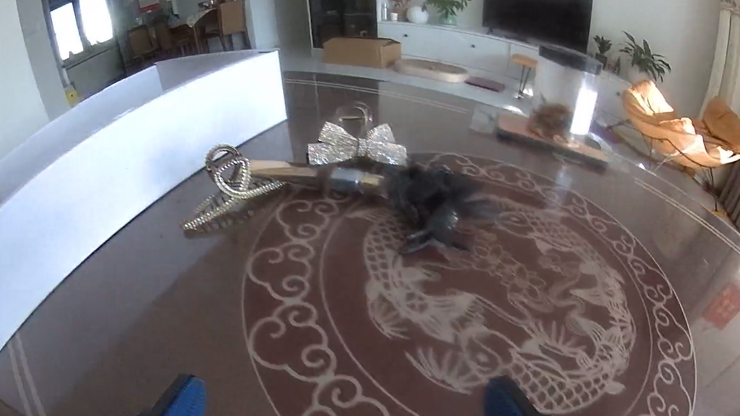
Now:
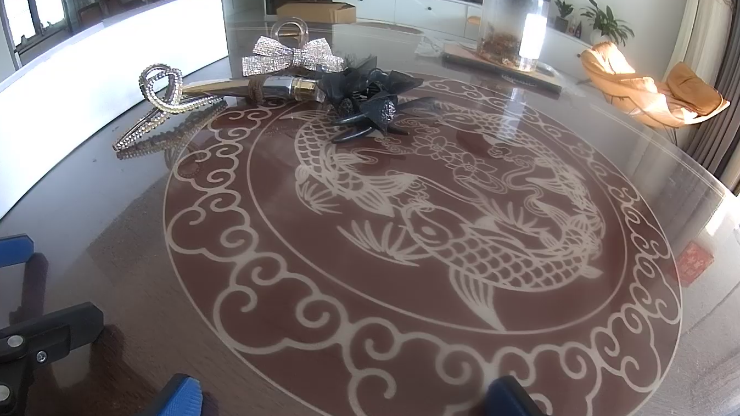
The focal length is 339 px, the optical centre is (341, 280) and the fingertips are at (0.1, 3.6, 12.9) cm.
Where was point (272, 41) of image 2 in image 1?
[337, 128]
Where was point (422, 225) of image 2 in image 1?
[477, 351]
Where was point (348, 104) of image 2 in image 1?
[415, 214]
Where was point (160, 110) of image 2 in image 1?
[228, 196]
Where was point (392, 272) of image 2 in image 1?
[450, 400]
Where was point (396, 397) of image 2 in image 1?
out of view
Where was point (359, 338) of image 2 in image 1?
out of view
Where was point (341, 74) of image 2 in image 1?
[407, 174]
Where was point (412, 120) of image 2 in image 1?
[471, 225]
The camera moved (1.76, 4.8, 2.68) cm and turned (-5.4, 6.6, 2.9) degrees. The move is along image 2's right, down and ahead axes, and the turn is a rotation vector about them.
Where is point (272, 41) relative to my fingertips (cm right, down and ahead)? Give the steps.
Match in image 1: (337, 128)
Lens distortion: too large to triangulate
Depth ≈ 23.0 cm
Right of the camera ≈ -5.9 cm
Down from the camera ≈ -20.3 cm
From the fingertips = (right, down, depth) - fingertips = (-5.9, -20.3, 23.0) - (0.1, 3.6, 12.9) = (-6.0, -23.9, 10.1) cm
Between the fingers? no
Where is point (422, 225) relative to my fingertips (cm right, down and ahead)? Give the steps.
Match in image 1: (477, 351)
Lens distortion: too large to triangulate
Depth ≈ 16.6 cm
Right of the camera ≈ 4.1 cm
Down from the camera ≈ -2.8 cm
From the fingertips = (right, down, depth) - fingertips = (4.1, -2.8, 16.6) - (0.1, 3.6, 12.9) = (4.0, -6.4, 3.7) cm
Between the fingers? no
